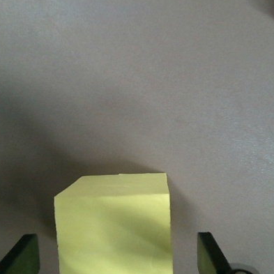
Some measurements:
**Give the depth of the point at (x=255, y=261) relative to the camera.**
roughly 20 cm

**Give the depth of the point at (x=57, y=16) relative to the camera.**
roughly 20 cm

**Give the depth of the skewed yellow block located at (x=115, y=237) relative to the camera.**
roughly 15 cm

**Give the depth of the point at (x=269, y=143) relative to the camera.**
roughly 20 cm

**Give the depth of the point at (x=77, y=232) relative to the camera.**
roughly 15 cm

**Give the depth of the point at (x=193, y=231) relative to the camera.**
roughly 20 cm

